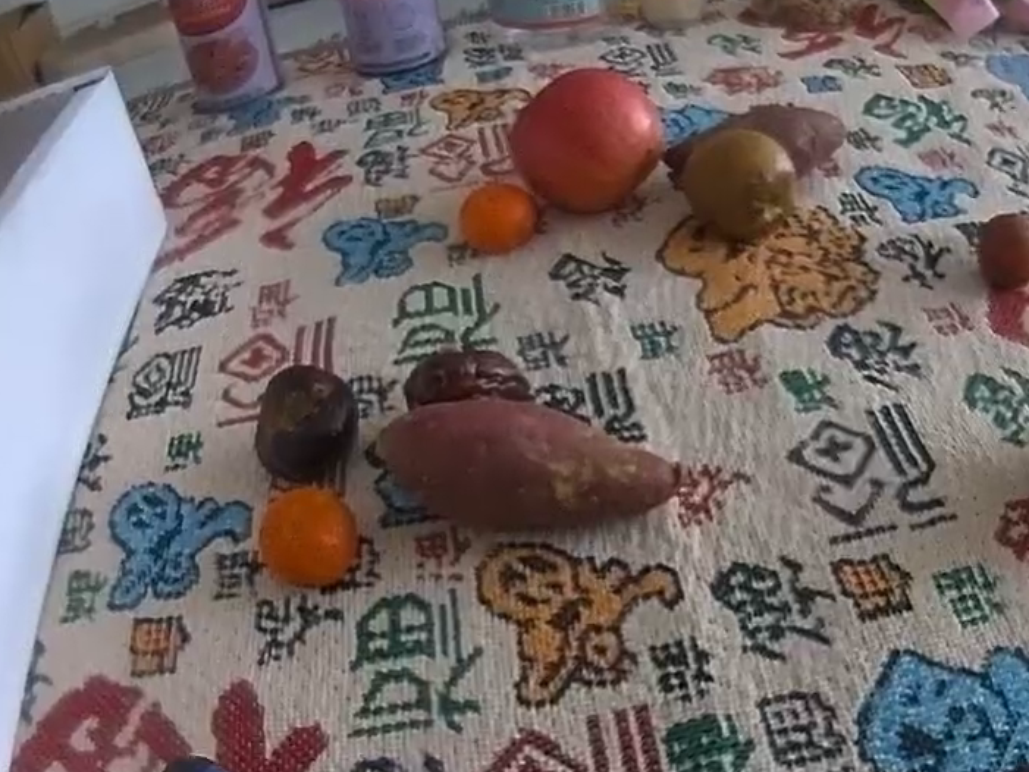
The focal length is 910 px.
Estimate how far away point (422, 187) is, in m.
0.438
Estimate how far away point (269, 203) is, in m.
0.444
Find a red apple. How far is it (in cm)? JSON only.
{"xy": [589, 137], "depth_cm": 36.8}
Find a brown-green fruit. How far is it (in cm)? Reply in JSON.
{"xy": [736, 176], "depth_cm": 36.0}
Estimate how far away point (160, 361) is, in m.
0.365
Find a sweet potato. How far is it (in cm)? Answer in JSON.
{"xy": [483, 461], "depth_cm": 26.9}
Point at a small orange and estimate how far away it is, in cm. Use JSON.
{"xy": [304, 527], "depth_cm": 27.0}
